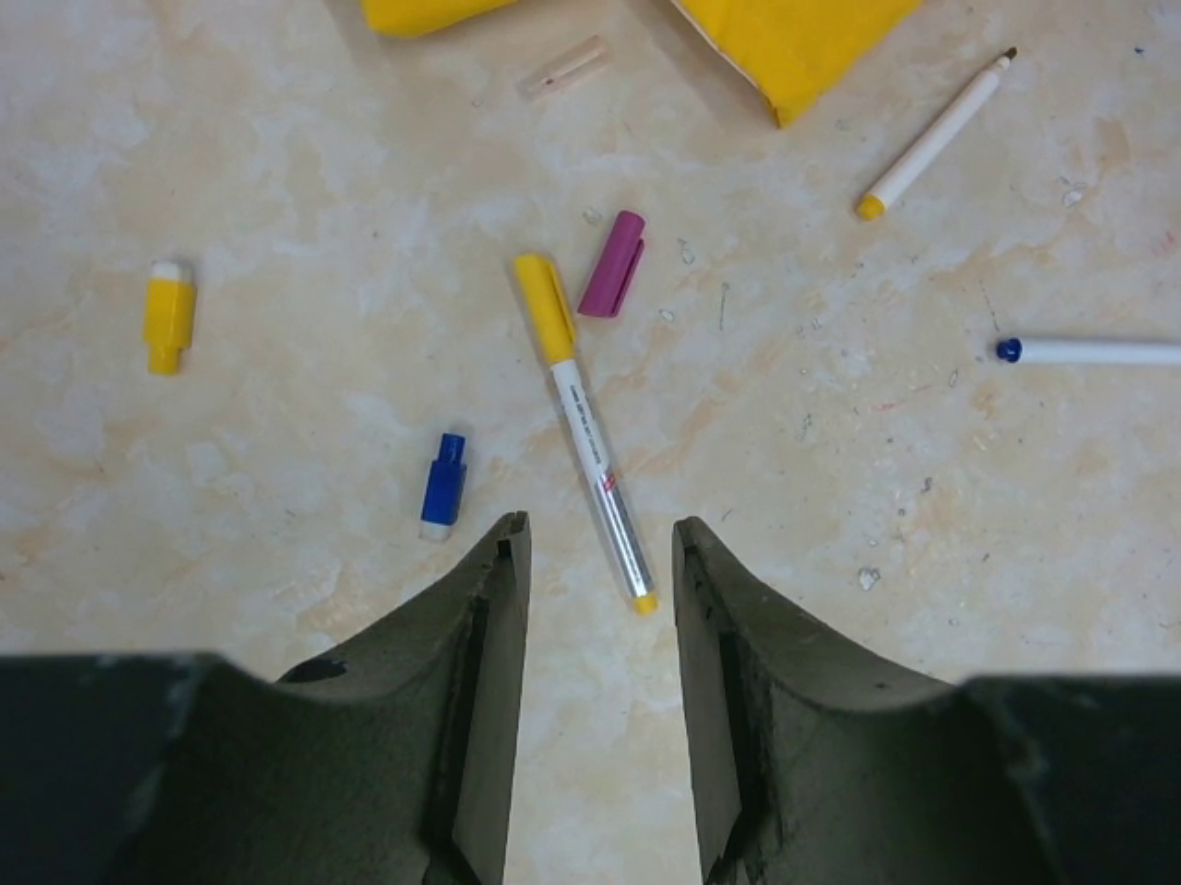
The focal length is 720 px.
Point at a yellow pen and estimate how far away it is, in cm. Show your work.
Position in the image: (536, 268)
Opposite edges: (531, 254), (643, 613)
Size in pixels = sqrt((643 - 531)^2 + (613 - 254)^2) = 376 px
Physical size: about 14.0 cm
Distance from the camera = focal length * physical size / size in pixels = 720 * 14.0 / 376 = 26.8 cm
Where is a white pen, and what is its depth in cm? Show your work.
Position in the image: (929, 146)
Opposite edges: (862, 218), (1015, 53)
Size in pixels = sqrt((1015 - 862)^2 + (218 - 53)^2) = 225 px
Physical size: about 9.0 cm
Distance from the camera = focal length * physical size / size in pixels = 720 * 9.0 / 225 = 28.8 cm
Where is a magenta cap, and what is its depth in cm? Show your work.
Position in the image: (609, 284)
Opposite edges: (596, 316), (636, 215)
Size in pixels = sqrt((636 - 596)^2 + (316 - 215)^2) = 109 px
Physical size: about 4.0 cm
Distance from the camera = focal length * physical size / size in pixels = 720 * 4.0 / 109 = 26.4 cm
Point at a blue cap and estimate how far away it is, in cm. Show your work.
Position in the image: (445, 483)
Opposite edges: (437, 525), (455, 436)
Size in pixels = sqrt((455 - 437)^2 + (525 - 436)^2) = 91 px
Physical size: about 3.3 cm
Distance from the camera = focal length * physical size / size in pixels = 720 * 3.3 / 91 = 26.1 cm
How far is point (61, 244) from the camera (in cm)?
27.0
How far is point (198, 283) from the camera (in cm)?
27.2
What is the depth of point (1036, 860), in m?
0.030
